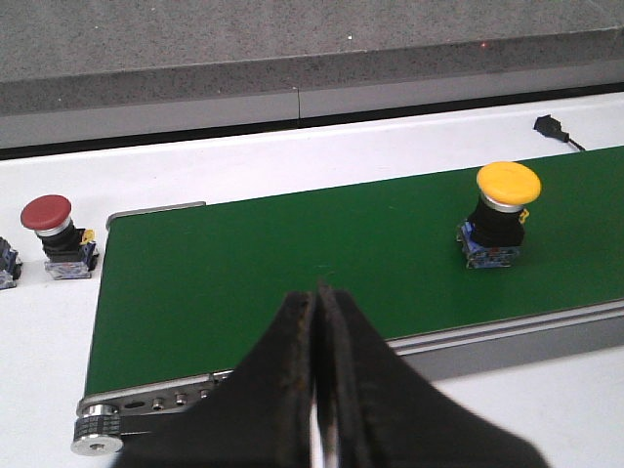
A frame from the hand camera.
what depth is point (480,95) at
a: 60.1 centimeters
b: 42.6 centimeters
a
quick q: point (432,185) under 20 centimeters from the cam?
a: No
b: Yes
a
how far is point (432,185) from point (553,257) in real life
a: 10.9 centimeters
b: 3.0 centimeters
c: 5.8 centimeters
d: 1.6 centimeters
a
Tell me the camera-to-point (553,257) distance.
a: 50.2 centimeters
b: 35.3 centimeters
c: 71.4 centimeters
b
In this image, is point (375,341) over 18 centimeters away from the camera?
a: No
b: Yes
a
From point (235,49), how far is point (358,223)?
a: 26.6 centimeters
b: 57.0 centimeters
a
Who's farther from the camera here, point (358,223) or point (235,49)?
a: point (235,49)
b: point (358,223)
a
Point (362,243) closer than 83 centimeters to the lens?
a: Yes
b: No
a
